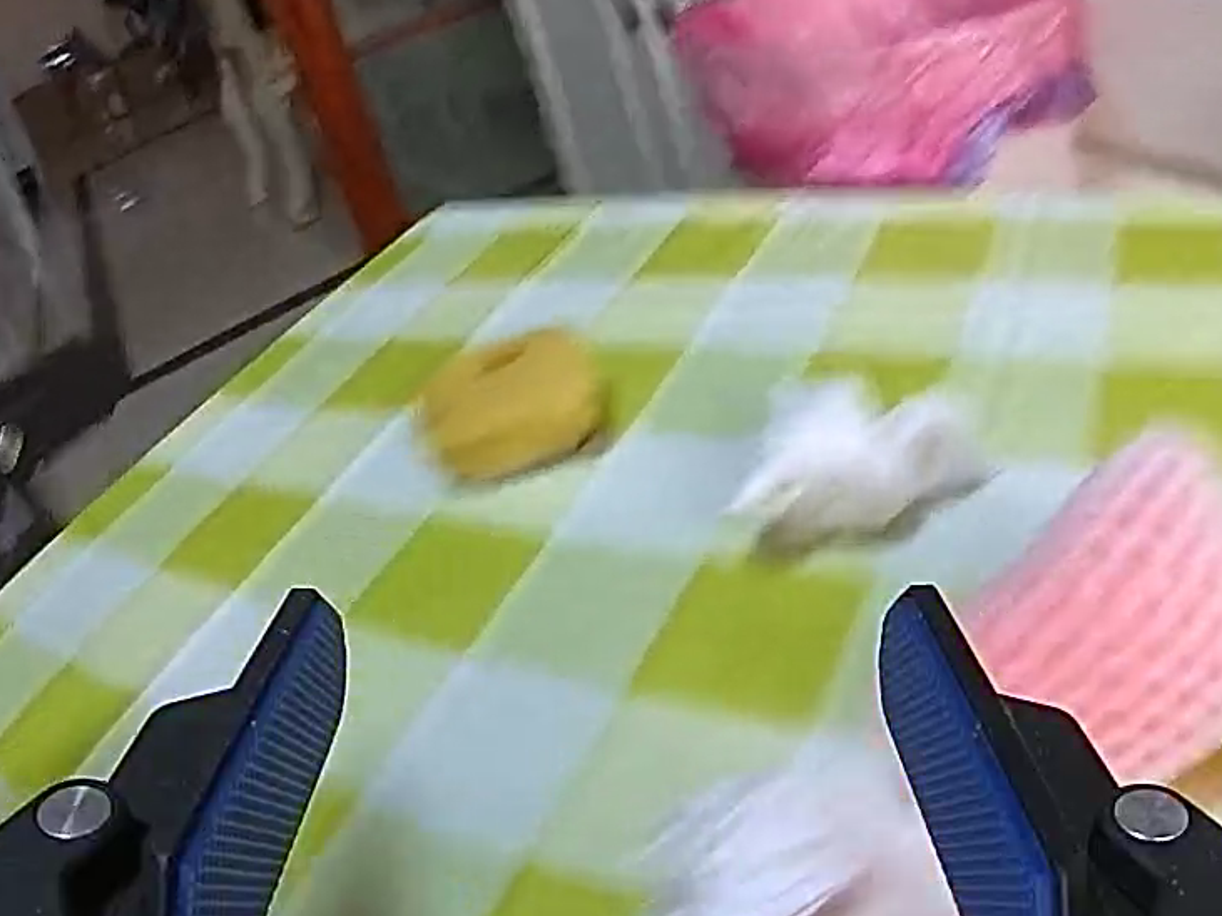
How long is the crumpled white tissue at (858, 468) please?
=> 7.3 centimetres
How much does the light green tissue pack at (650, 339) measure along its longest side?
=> no light green tissue pack in view
